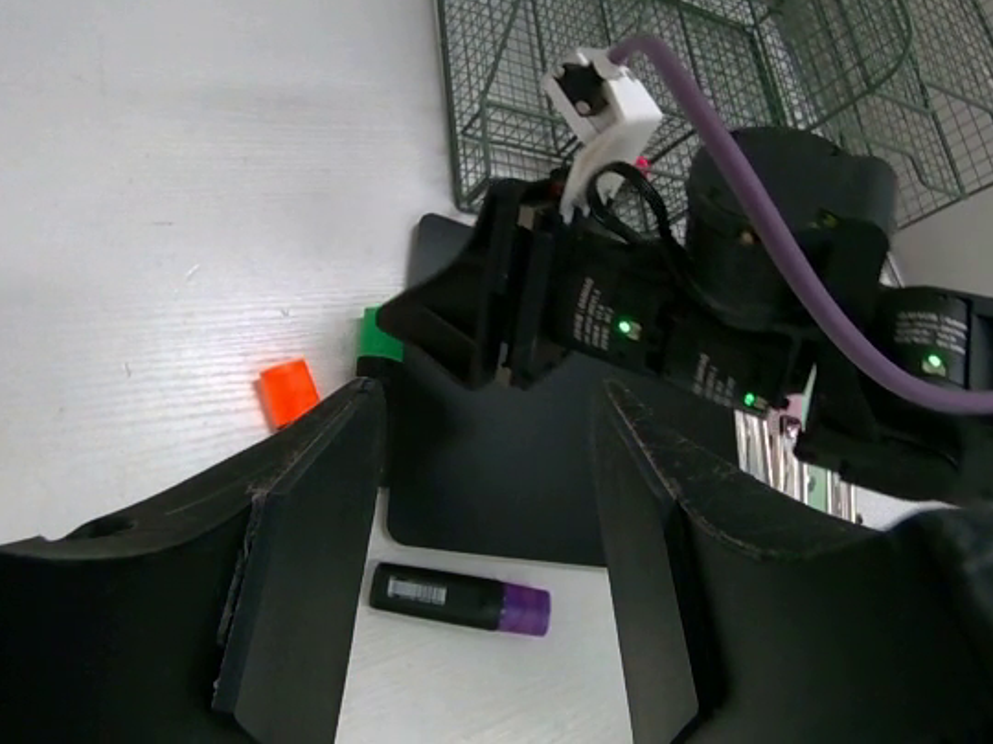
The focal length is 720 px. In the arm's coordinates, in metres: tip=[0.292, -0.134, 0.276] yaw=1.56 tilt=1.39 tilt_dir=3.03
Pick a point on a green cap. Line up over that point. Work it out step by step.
Green cap: pixel (374, 344)
Spot straight below the gripper: (246, 560)
Error right in the image ≈ 0.050 m
Error up in the image ≈ 0.121 m
Image right, in the arm's axes = (cos(yaw), sin(yaw)) = (cos(1.56), sin(1.56)) = (0.011, 1.000)
Image up, in the arm's axes = (-sin(yaw), cos(yaw)) = (-1.000, 0.011)
Move = error right × image right + error up × image up = 0.050 × (0.011, 1.000) + 0.121 × (-1.000, 0.011) = (-0.120, 0.051) m
Goal = tip + move = (0.292, -0.134) + (-0.120, 0.051) = (0.172, -0.083) m
Length of the move = √((-0.120)² + 0.051²) = 0.130 m
Lined up before the move (within 0.02 m)? 0.130 ≥ 0.02, so no
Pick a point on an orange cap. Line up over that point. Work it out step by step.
Orange cap: pixel (289, 394)
Spot straight below the gripper: (246, 560)
Error right in the image ≈ 0.006 m
Error up in the image ≈ 0.083 m
Image right, in the arm's axes = (cos(yaw), sin(yaw)) = (cos(1.56), sin(1.56)) = (0.011, 1.000)
Image up, in the arm's axes = (-sin(yaw), cos(yaw)) = (-1.000, 0.011)
Move = error right × image right + error up × image up = 0.006 × (0.011, 1.000) + 0.083 × (-1.000, 0.011) = (-0.083, 0.007) m
Goal = tip + move = (0.292, -0.134) + (-0.083, 0.007) = (0.209, -0.127) m
Length of the move = √((-0.083)² + 0.007²) = 0.083 m
Lined up before the move (within 0.02 m)? 0.083 ≥ 0.02, so no
